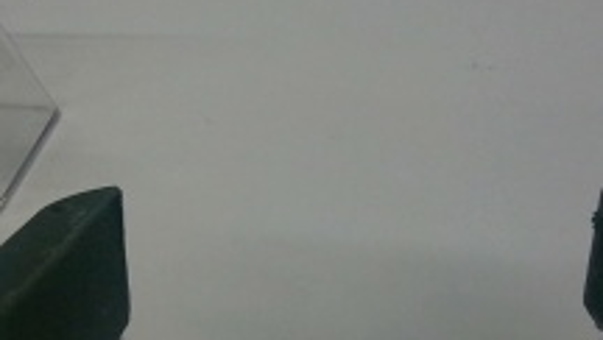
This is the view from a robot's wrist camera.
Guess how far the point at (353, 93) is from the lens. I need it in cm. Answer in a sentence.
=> The z-distance from the camera to the point at (353, 93) is 22.6 cm.
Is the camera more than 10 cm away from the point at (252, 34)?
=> yep
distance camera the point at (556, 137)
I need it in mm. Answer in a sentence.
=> Along the camera's viewing axis, the point at (556, 137) is 196 mm out.
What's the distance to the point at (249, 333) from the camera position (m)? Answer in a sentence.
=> The distance between the lens and the point at (249, 333) is 0.173 m.
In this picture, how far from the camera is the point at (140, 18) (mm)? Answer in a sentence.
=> From the lens, the point at (140, 18) is about 283 mm away.
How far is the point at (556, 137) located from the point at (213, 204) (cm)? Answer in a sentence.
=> Between the point at (556, 137) and the point at (213, 204), the distance is 11.5 cm.
